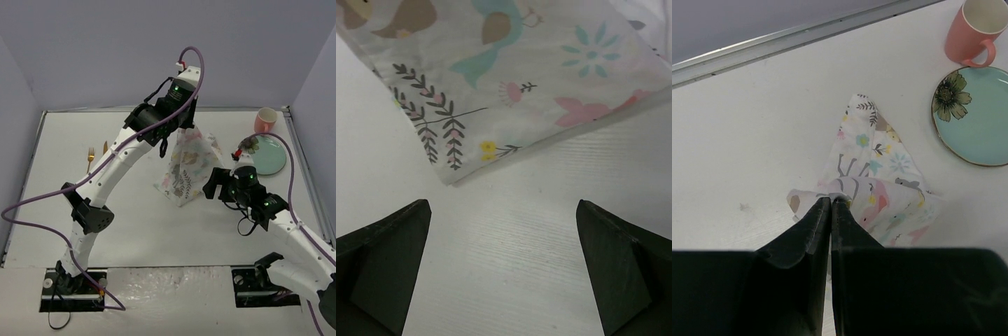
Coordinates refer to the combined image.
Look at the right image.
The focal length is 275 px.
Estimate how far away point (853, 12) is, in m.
0.554
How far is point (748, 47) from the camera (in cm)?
52.5
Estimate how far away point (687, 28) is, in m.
0.442
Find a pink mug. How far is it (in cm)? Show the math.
Pixel: (974, 31)
Endpoints: (953, 20), (996, 38)
Apparent size = √((996 - 953)² + (38 - 20)²) = 47 px
True size ≈ 7.7 cm
Distance from the camera = focal length · true size / apparent size = 275 · 7.7 / 47 = 45.1 cm
